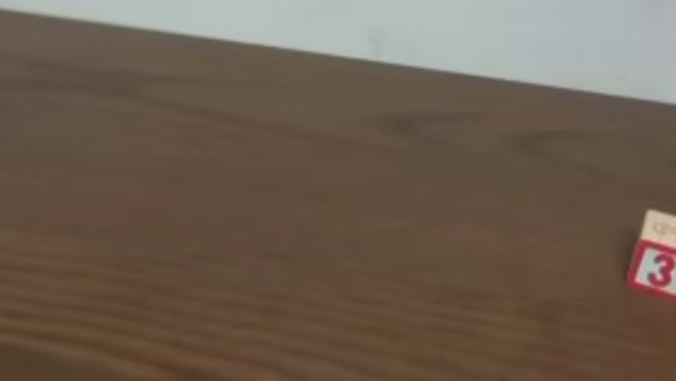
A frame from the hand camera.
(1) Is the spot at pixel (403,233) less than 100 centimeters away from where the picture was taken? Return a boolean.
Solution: True
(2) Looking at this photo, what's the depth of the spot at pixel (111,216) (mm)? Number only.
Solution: 419
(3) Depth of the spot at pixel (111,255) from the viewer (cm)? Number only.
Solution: 39.2
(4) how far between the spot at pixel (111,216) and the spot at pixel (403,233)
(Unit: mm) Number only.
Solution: 150
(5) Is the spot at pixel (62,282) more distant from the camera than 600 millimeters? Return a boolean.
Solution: False
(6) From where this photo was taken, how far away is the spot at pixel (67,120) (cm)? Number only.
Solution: 50.0
